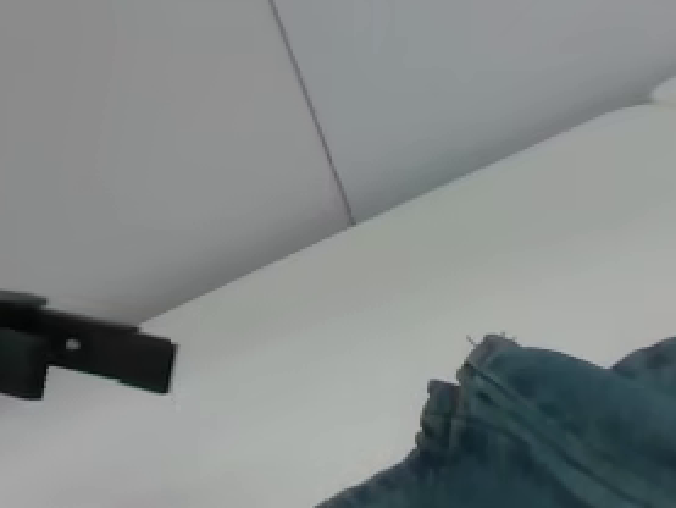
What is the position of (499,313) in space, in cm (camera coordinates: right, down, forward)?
(7.7, 2.8, 72.4)

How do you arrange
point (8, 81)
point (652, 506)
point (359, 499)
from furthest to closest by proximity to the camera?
1. point (8, 81)
2. point (359, 499)
3. point (652, 506)

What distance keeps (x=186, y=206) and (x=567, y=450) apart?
16.80 inches

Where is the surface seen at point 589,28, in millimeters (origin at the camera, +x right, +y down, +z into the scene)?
(162, -147, 977)

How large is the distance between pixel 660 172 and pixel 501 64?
170 millimetres

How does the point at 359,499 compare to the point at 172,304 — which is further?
the point at 172,304

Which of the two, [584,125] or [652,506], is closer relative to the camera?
[652,506]

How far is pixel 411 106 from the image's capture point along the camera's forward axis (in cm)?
95.1

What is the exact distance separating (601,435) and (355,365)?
0.205 meters

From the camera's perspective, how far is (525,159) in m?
0.931

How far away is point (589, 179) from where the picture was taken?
2.820 ft

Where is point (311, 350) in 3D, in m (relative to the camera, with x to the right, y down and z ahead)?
(-0.014, 0.049, 0.761)

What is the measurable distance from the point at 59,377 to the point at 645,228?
0.337 meters

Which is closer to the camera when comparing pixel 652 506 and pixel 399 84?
pixel 652 506

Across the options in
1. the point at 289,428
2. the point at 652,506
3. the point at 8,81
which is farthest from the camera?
the point at 8,81

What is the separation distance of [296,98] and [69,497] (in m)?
0.330

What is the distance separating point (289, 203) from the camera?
0.941 m

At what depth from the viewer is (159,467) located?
0.690 m

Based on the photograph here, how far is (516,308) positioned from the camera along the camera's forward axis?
0.724m

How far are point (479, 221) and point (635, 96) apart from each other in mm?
202

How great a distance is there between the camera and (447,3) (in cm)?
94.3

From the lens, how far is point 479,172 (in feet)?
3.071

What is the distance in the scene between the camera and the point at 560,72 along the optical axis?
0.978 m
